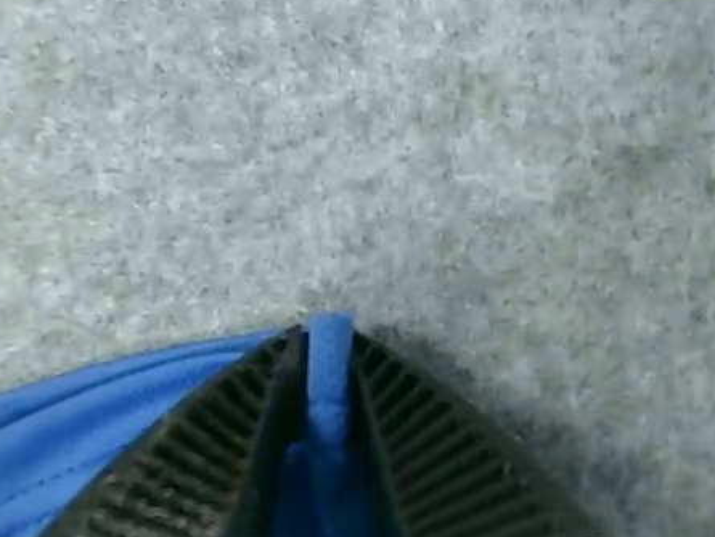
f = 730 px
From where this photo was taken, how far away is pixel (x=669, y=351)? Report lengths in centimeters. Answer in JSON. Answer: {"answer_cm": 12.1}
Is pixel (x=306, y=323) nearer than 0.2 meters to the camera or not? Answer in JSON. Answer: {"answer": true}
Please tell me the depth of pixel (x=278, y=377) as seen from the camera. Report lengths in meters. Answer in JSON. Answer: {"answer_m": 0.110}
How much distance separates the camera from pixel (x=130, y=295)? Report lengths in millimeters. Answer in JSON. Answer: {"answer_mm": 135}
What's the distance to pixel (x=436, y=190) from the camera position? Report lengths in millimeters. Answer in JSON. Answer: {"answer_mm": 127}
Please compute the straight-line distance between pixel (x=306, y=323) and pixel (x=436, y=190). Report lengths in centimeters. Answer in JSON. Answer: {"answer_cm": 3.3}
